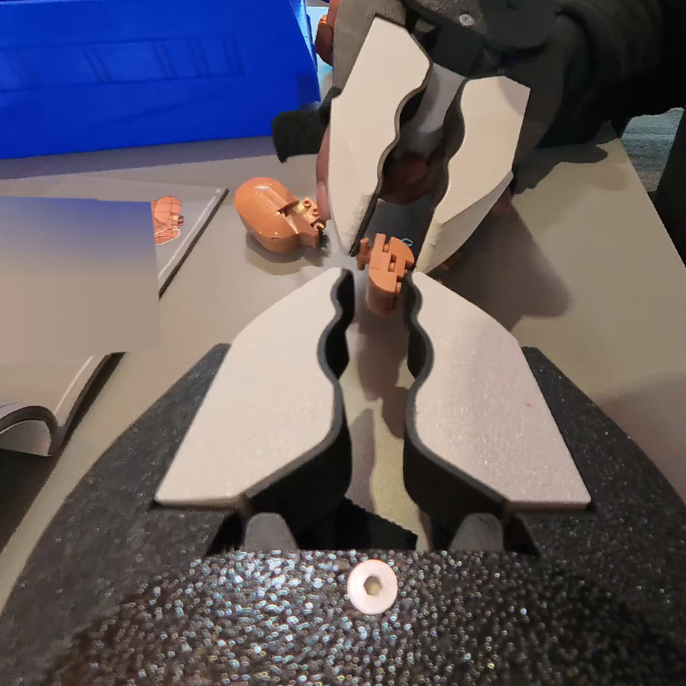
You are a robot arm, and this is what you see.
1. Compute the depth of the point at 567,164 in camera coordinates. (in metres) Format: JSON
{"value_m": 0.288}
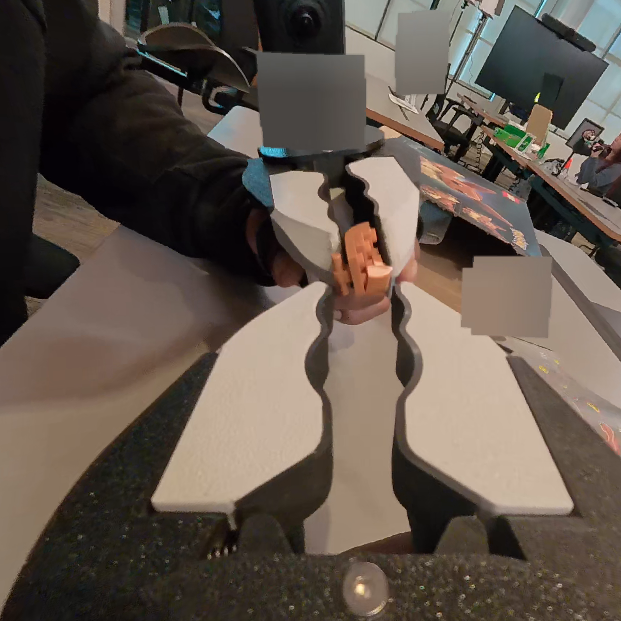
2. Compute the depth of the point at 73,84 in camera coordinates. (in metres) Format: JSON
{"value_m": 0.313}
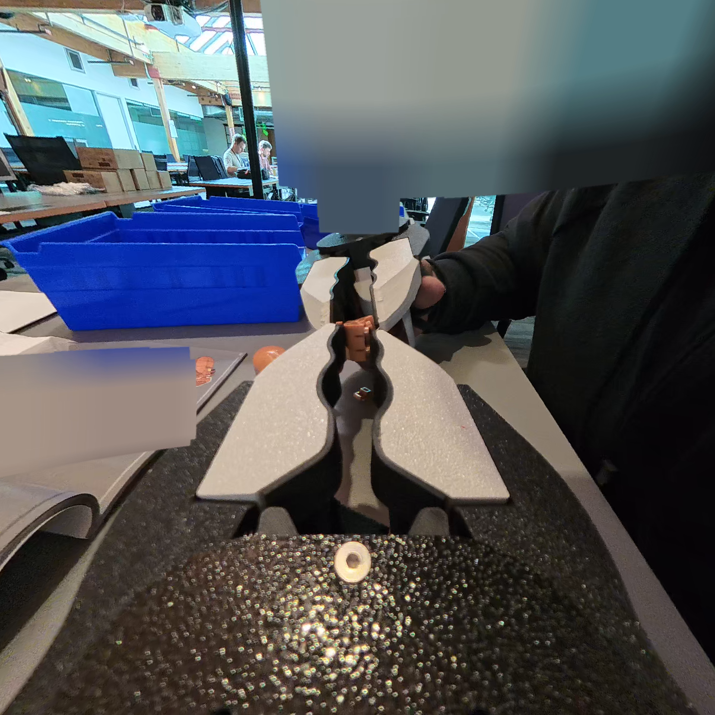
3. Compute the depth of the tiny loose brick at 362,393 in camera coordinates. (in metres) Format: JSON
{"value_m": 0.270}
